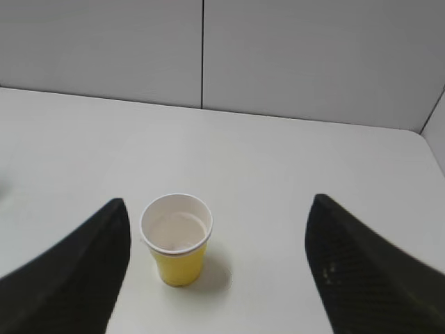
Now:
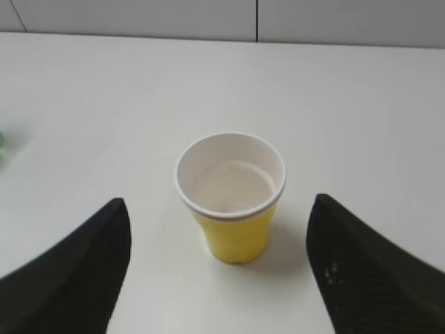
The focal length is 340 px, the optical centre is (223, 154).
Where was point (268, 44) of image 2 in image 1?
[210, 111]
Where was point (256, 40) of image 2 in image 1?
[201, 107]
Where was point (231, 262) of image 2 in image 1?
[175, 285]
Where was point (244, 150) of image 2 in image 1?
[187, 206]
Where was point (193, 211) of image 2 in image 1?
[151, 249]
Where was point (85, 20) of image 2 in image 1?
[57, 82]
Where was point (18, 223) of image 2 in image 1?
[6, 259]
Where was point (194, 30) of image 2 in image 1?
[151, 96]
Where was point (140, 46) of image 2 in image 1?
[105, 107]
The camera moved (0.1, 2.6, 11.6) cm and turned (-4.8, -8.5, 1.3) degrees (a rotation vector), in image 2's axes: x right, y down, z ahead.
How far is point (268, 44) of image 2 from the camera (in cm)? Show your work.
Same point in image 1: (210, 111)
Lens distortion: small
Corrected for the turn = (210, 111) rotated by (4.8, 8.5, -1.3) degrees = (259, 81)
Parallax in y = 81 - 44 = 37 px
Pixels from centre = 81 - 154 = -73 px
Depth = (focal length * move down - pixels from centre * move ahead) / parallax = (340 * 2.6 - (-73) * 11.6) / 37 = (884 - (-846.8)) / 37 = 1730.8 / 37 = 46.8 cm
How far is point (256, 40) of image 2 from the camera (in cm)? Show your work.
Same point in image 1: (201, 107)
Lens distortion: small
Corrected for the turn = (201, 107) rotated by (4.8, 8.5, -1.3) degrees = (250, 77)
Parallax in y = 77 - 40 = 37 px
Pixels from centre = 77 - 154 = -77 px
Depth = (focal length * move down - pixels from centre * move ahead) / parallax = (340 * 2.6 - (-77) * 11.6) / 37 = (884 - (-893.2)) / 37 = 1777.2 / 37 = 48.0 cm
